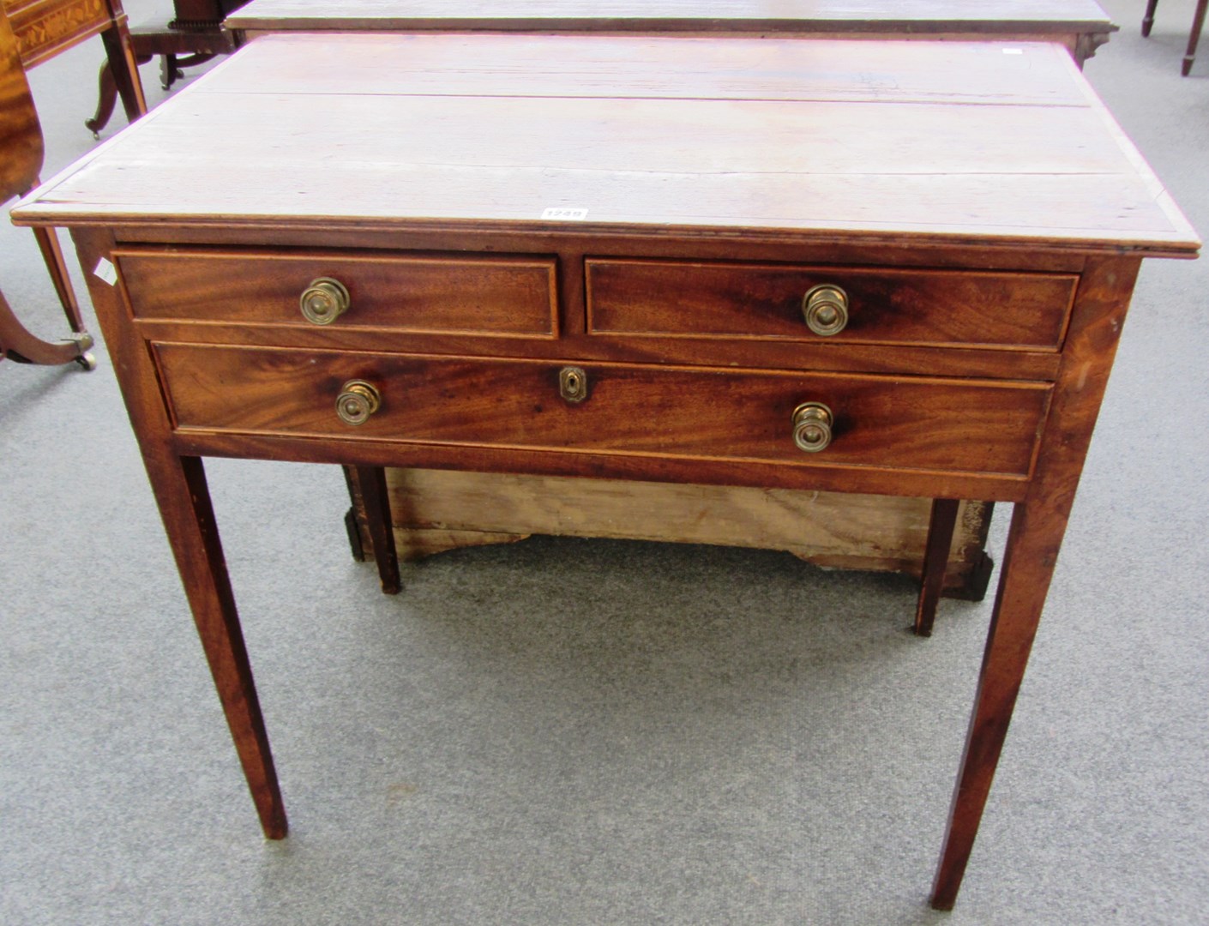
**Estimate the camera's range to the drawer front seen at [610, 410]. Report lengths in meters.**
1.38

**Tell me the distance from the viewpoint to the tapered table leg seen at [1034, 553]. Report lengths in meters.**
1.39

**Between the drawer front seen at [610, 410] and the tapered table leg seen at [1034, 553], what's the distance in meters?**
0.38

**From the dark wooden table seen at [622, 289], how far is the spot at [278, 175] in meters?**
0.31

**Estimate depth: the dark wooden table seen at [622, 289]. Report lengths in meters.**
1.32

**depth of the spot at [371, 188]
Report lengths in meters.**
1.34

